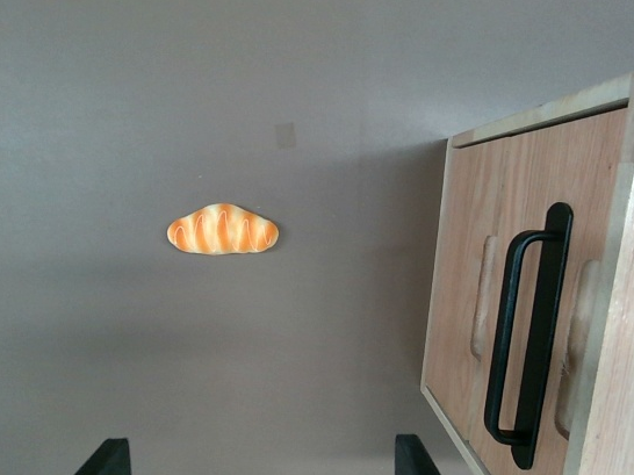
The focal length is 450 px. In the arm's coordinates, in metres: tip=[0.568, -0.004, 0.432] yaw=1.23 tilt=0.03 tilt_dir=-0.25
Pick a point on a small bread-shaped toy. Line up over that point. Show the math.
Small bread-shaped toy: pixel (222, 228)
Where the gripper would land: (281, 252)
Offset right in the picture ≈ -0.070 m
Offset up in the picture ≈ 0.037 m
Picture right, in the arm's axes = (cos(yaw), sin(yaw)) = (cos(1.23), sin(1.23)) = (0.334, 0.942)
Picture up, in the arm's axes = (-sin(yaw), cos(yaw)) = (-0.942, 0.334)
Move = offset right × picture right + offset up × picture up = -0.070 × (0.334, 0.942) + 0.037 × (-0.942, 0.334) = (-0.058, -0.054) m
Goal = tip + move = (0.568, -0.004) + (-0.058, -0.054) = (0.510, -0.058) m
Length of the move = √((-0.058)² + (-0.054)²) = 0.079 m
Lined up before the move (within 0.02 m)? 0.079 ≥ 0.02, so no
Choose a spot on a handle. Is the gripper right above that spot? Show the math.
Handle: pixel (554, 237)
Where the gripper would land: (281, 252)
Offset right in the picture ≈ 0.200 m
Offset up in the picture ≈ 0.047 m
Picture right, in the arm's axes = (cos(yaw), sin(yaw)) = (cos(1.23), sin(1.23)) = (0.334, 0.942)
Picture up, in the arm's axes = (-sin(yaw), cos(yaw)) = (-0.942, 0.334)
Move = offset right × picture right + offset up × picture up = 0.200 × (0.334, 0.942) + 0.047 × (-0.942, 0.334) = (0.023, 0.204) m
Goal = tip + move = (0.568, -0.004) + (0.023, 0.204) = (0.591, 0.200) m
Length of the move = √(0.023² + 0.204²) = 0.205 m
Lined up (within 0.02 m)? 0.205 ≥ 0.02, so no
